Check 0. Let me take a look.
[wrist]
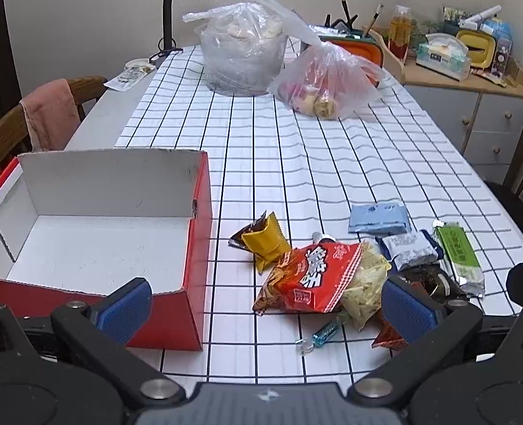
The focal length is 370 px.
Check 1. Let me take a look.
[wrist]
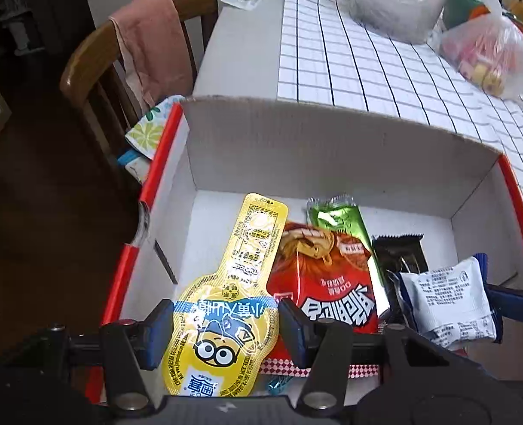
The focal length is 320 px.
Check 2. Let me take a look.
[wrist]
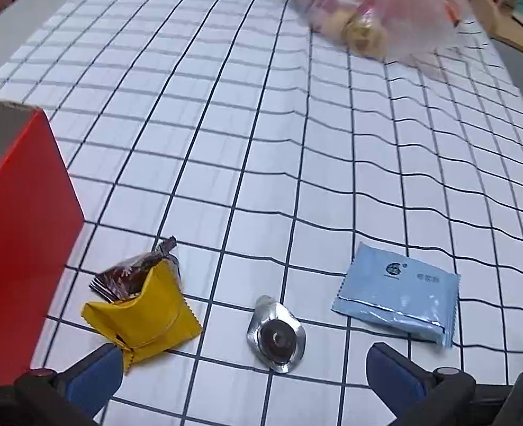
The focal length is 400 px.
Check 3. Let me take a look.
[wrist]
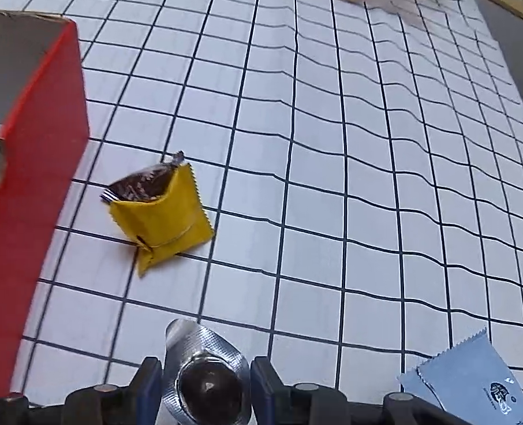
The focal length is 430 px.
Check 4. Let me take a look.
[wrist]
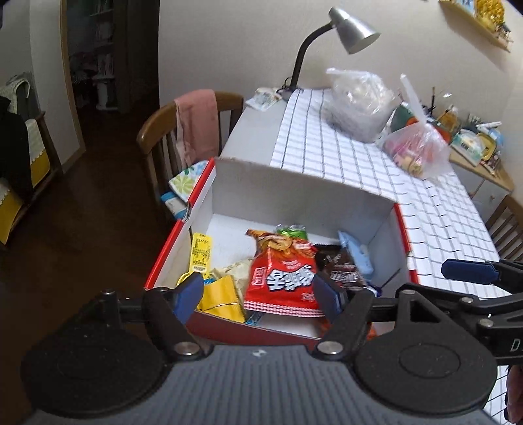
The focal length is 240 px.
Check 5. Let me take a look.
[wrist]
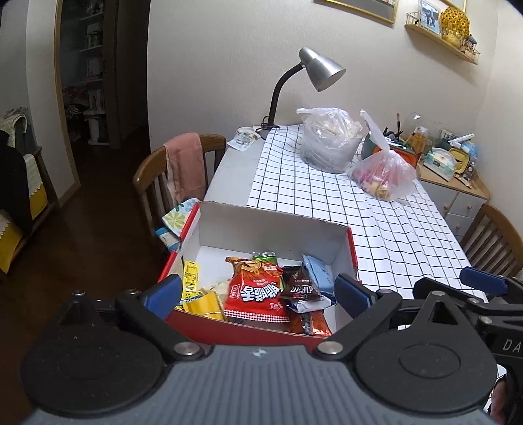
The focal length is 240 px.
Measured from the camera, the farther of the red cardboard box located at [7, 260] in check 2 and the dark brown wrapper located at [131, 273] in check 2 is the dark brown wrapper.
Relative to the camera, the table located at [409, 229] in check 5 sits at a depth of 62 cm.
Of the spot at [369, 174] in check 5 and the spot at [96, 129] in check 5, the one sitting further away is the spot at [96, 129] in check 5.
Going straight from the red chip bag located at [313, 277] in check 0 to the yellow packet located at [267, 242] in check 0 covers 9 cm.
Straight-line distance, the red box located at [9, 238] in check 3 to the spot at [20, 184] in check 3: 3 cm.
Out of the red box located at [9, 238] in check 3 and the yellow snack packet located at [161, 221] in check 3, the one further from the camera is the yellow snack packet.
